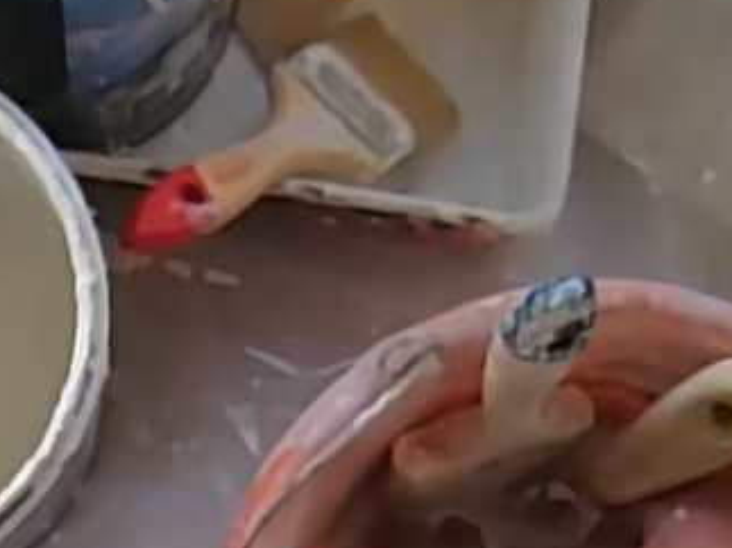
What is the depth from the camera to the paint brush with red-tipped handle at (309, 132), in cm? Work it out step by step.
Edges: (128, 245), (421, 65)
Real size parallel to the image plane ~ 14.0 cm
Apparent size = sqrt((421 - 128)**2 + (245 - 65)**2) = 344 px
Focal length ~ 1450 px
Distance = focal length * real size / apparent size = 1450 * 14.0 / 344 = 59.0 cm
